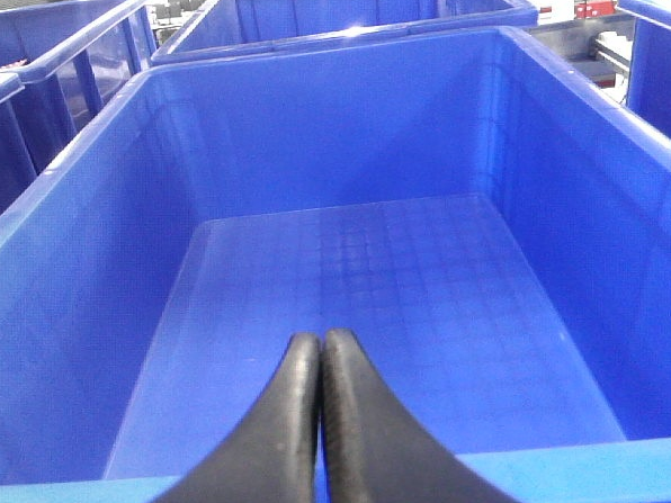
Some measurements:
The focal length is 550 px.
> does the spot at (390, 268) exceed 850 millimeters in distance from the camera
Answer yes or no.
No
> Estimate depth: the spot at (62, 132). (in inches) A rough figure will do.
24
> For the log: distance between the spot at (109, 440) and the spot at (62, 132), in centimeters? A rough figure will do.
40
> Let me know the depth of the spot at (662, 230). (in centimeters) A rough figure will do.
27
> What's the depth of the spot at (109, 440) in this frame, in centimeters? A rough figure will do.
34
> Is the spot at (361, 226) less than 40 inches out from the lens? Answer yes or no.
Yes
